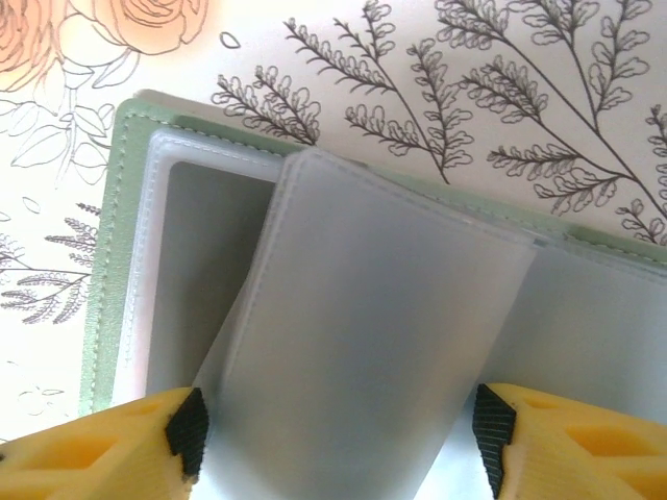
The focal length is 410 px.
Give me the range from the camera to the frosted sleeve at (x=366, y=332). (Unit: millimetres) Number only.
86
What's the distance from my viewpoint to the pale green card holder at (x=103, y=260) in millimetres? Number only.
103
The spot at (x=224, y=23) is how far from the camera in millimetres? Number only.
87
